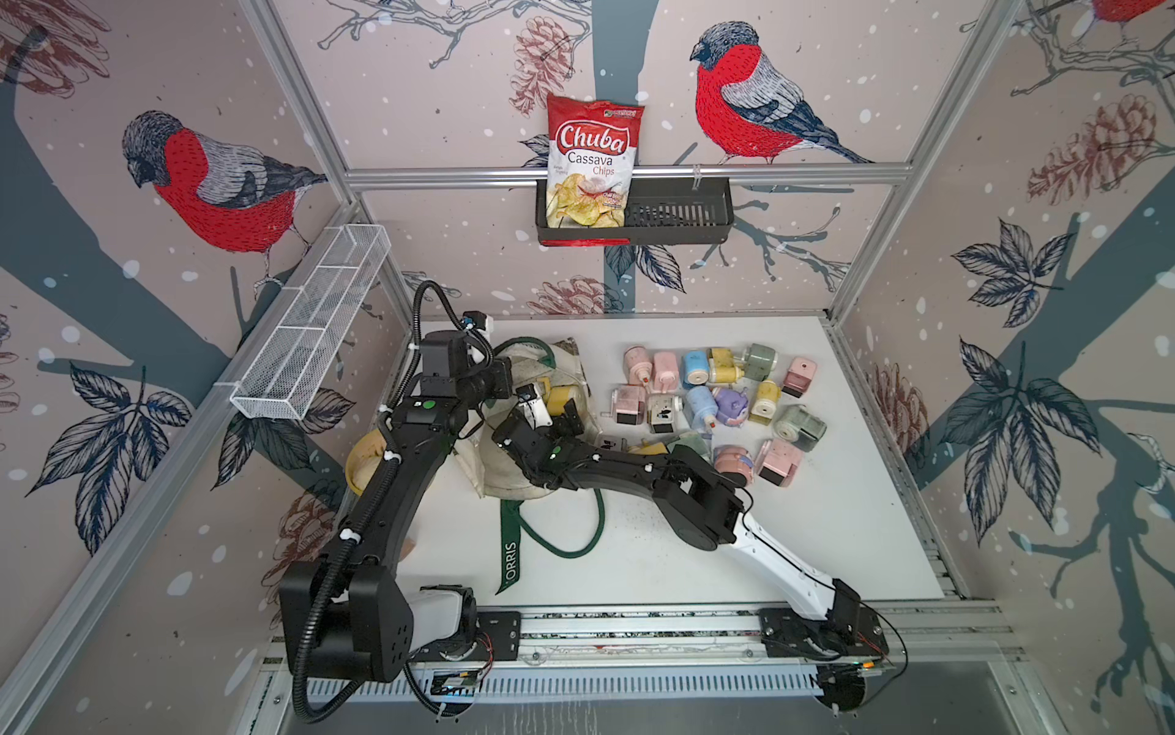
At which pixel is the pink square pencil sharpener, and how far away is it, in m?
(798, 375), 1.034 m
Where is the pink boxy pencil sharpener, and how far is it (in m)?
(780, 462), 0.898 m
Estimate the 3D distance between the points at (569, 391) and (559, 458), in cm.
26.6
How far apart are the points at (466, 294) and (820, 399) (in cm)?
94.9
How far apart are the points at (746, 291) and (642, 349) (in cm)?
37.8
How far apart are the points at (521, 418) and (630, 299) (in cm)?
50.0
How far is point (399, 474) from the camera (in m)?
0.492
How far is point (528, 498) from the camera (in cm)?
88.8
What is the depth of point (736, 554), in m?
0.617
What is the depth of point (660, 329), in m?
1.246
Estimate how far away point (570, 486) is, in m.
0.740
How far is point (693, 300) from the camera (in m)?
1.245
